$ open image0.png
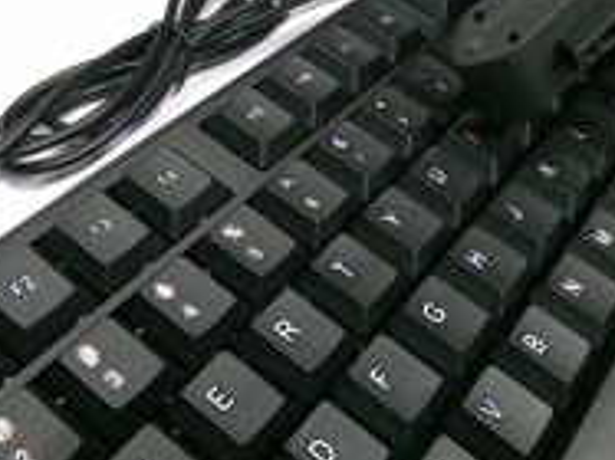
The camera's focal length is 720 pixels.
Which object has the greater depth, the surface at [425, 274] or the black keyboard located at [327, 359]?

surface at [425, 274]

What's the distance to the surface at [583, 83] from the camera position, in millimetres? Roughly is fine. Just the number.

210

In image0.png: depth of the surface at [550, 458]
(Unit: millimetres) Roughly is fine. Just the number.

133

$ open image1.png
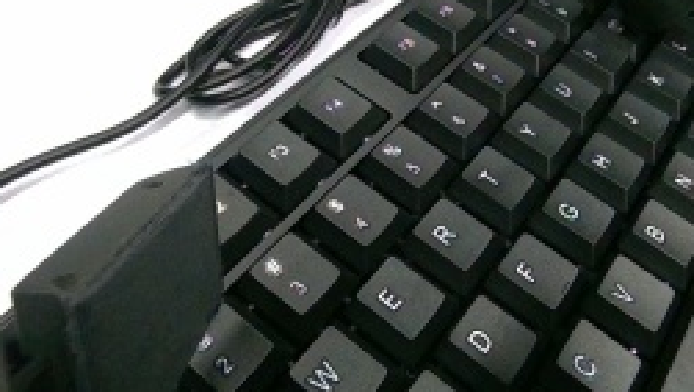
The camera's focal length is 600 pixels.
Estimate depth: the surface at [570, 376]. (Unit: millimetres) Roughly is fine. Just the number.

114

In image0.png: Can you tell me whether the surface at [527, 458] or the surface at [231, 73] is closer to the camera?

surface at [527, 458]

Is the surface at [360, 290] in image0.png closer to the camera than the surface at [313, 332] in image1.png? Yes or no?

No.

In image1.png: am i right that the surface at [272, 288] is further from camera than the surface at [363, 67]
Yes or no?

No.

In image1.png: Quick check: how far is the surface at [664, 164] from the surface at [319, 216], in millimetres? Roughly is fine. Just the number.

89

